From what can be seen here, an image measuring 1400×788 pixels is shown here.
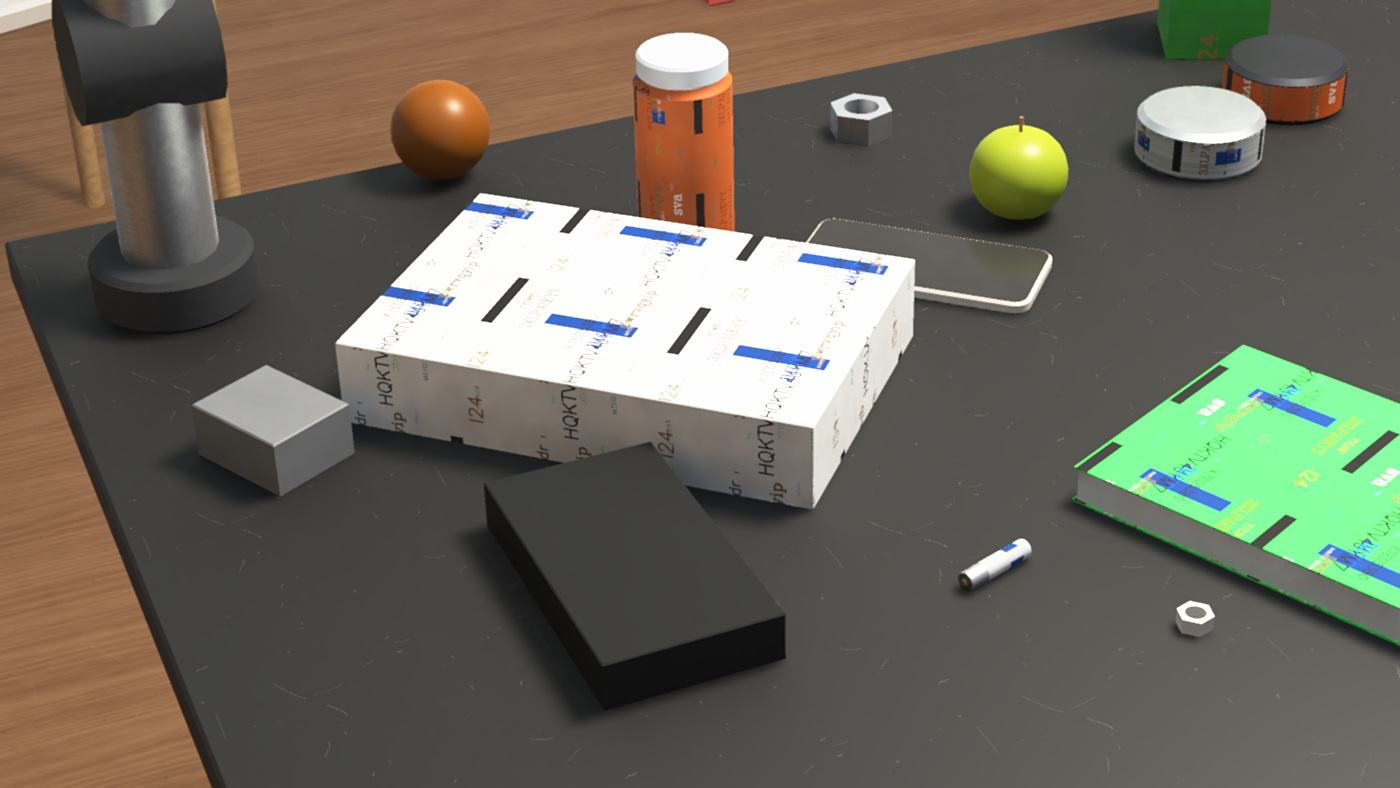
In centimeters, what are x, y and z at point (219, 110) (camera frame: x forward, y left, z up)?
(273.9, 55.0, 32.5)

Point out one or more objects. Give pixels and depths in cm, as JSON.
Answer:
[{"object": "nut", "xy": [861, 120], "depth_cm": 164.0}]

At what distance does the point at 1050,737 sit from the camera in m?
1.11

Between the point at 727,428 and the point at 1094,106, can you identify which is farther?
the point at 1094,106

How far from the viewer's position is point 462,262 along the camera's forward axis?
1.41 metres

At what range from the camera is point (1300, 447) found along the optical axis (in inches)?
50.23

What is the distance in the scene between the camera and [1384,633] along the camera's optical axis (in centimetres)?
116.9

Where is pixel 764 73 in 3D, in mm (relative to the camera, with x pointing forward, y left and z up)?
(3446, -93, 462)

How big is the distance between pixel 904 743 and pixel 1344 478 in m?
0.30

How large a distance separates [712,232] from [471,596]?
320 mm

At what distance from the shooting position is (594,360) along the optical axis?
1.31m

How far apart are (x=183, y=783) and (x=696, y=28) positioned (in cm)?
176.0

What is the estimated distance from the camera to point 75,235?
1.56 m

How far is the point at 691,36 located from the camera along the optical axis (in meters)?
1.49

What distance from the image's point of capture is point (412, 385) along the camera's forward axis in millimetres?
1327

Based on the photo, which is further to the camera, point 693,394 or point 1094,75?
point 1094,75

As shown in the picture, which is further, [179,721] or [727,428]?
[179,721]

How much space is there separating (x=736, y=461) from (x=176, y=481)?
309 mm
